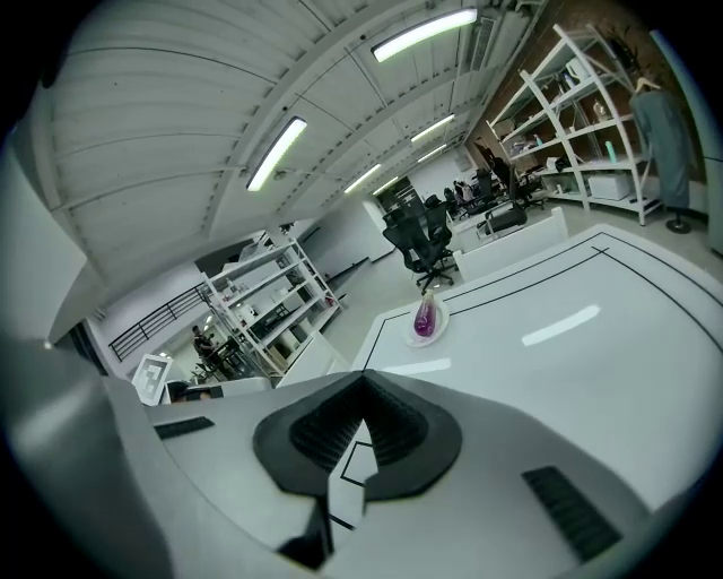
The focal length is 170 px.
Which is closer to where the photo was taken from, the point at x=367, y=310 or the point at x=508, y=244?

the point at x=508, y=244

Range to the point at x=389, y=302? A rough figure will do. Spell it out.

two hundred eighty centimetres

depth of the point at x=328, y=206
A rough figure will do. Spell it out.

five hundred thirty-nine centimetres

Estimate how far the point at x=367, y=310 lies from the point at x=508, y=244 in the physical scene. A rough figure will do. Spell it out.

two hundred seventy-four centimetres

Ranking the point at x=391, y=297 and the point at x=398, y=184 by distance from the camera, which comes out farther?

the point at x=398, y=184

